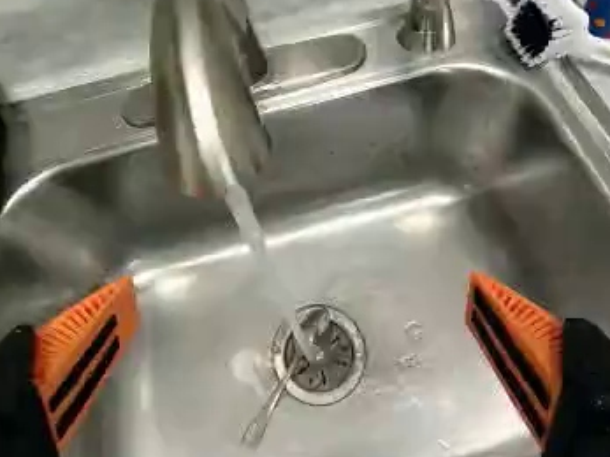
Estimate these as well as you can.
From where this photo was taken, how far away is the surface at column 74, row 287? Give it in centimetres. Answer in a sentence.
The distance between the camera and the surface at column 74, row 287 comes out to 47.6 centimetres.

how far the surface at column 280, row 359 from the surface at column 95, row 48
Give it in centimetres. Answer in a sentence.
The 3D distance between the surface at column 280, row 359 and the surface at column 95, row 48 comes to 41.8 centimetres.

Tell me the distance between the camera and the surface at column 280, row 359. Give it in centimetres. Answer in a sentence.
Along the camera's viewing axis, the surface at column 280, row 359 is 53.5 centimetres out.

